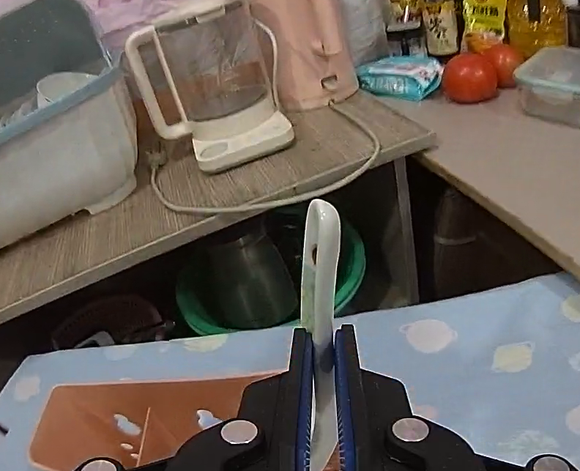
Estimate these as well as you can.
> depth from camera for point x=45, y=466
19.8 centimetres
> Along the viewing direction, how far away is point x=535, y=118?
57.7 centimetres
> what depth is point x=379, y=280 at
82.9 centimetres
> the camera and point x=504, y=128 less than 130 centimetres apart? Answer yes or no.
yes
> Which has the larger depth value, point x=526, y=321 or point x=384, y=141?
point x=384, y=141
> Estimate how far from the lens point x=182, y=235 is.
51.7 centimetres
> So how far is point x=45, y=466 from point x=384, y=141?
51.1 centimetres
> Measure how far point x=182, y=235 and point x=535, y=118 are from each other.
51.3 centimetres
